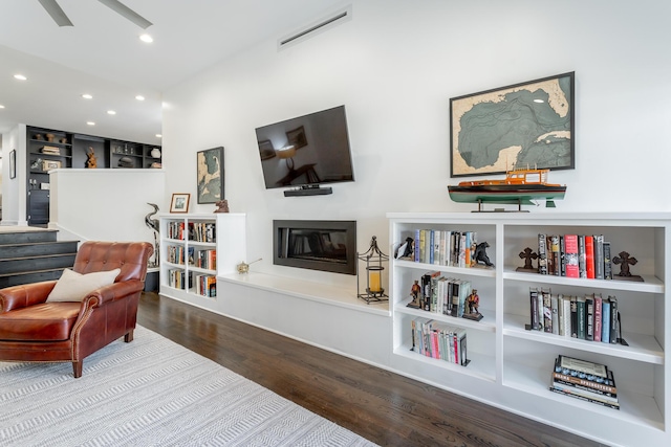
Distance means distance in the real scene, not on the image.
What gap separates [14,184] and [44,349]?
7884mm

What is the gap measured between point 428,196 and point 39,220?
9264mm

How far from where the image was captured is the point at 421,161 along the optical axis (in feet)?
8.44

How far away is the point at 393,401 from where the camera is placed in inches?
77.7

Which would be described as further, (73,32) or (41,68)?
(41,68)

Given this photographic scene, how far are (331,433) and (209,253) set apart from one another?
2.87m

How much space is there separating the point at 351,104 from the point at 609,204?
2.12m

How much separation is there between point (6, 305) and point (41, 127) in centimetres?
727

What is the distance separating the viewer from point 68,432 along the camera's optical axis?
1.70 meters

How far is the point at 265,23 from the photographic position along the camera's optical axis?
3.35m

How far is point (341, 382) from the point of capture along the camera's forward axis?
2193 mm

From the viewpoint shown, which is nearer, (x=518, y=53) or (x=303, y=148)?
(x=518, y=53)

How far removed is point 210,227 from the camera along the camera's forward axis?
3967 millimetres

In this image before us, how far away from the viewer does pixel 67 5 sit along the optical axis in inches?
118

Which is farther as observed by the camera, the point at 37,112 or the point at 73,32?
the point at 37,112

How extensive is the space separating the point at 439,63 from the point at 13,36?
463cm

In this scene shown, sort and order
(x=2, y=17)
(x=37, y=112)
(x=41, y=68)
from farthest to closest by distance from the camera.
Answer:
(x=37, y=112), (x=41, y=68), (x=2, y=17)

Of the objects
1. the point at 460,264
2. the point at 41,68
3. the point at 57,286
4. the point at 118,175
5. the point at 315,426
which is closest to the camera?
the point at 315,426

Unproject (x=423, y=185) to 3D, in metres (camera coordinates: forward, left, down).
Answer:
(2.57, -0.72, -0.31)

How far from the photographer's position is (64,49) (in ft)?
12.7

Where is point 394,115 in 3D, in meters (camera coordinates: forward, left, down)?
(2.72, -0.51, -0.94)

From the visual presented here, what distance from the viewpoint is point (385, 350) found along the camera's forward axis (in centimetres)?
237

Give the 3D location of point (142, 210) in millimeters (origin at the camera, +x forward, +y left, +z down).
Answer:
(5320, 3284, -214)
